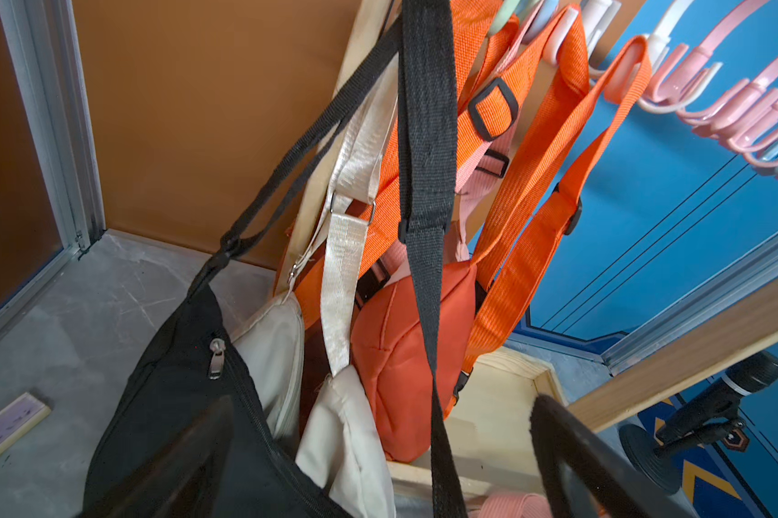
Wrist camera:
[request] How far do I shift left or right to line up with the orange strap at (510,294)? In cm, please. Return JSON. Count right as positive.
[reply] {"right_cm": 12.8}
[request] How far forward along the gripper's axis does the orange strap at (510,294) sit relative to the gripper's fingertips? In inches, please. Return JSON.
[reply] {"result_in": 7.6}
